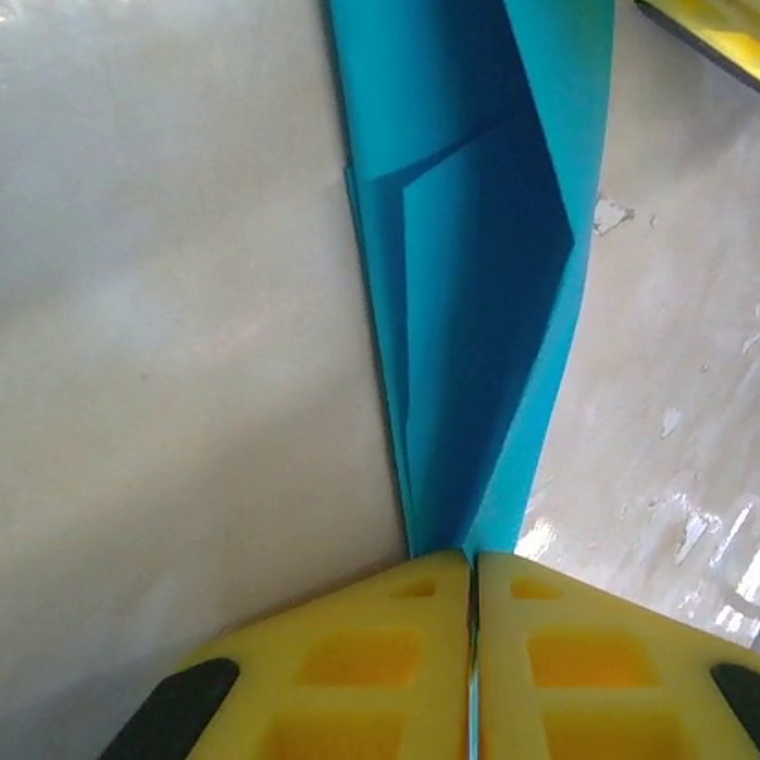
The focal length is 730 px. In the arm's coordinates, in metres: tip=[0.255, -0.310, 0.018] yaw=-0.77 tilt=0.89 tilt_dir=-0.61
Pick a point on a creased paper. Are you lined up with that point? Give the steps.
Creased paper: pixel (463, 210)
Spot straight below the gripper: (446, 574)
Error right in the picture ≈ 0.001 m
Error up in the picture ≈ 0.049 m
Picture right, in the arm's axes = (cos(yaw), sin(yaw)) = (cos(-0.77), sin(-0.77)) = (0.718, -0.696)
Picture up, in the arm's axes = (-sin(yaw), cos(yaw)) = (0.696, 0.718)
Move = error right · picture right + error up · picture up = 0.001 · (0.718, -0.696) + 0.049 · (0.696, 0.718) = (0.035, 0.034) m
Target = tip + move = (0.255, -0.310) + (0.035, 0.034) = (0.290, -0.276) m
Length of the move = √(0.035² + 0.034²) = 0.049 m
Lined up (within 0.02 m)? 0.049 ≥ 0.02, so no
